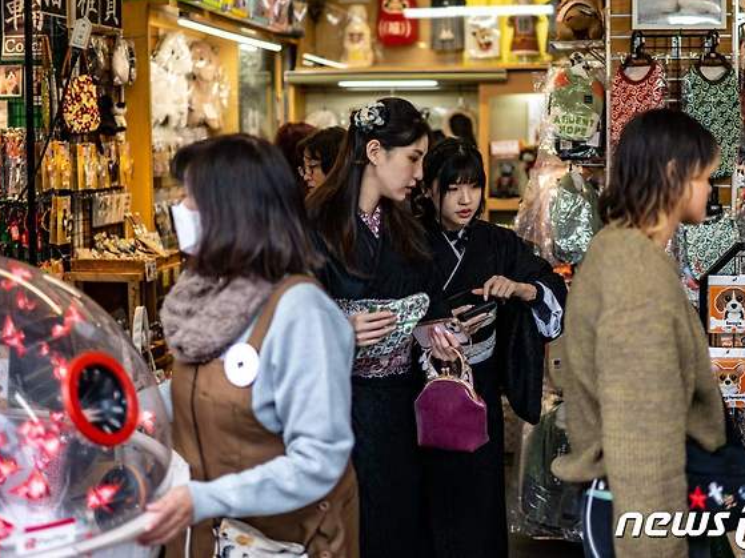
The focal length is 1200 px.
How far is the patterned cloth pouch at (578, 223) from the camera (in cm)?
495.3
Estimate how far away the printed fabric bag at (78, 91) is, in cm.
556.2
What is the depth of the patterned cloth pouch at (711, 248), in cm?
472.7
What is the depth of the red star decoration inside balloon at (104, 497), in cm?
211.9
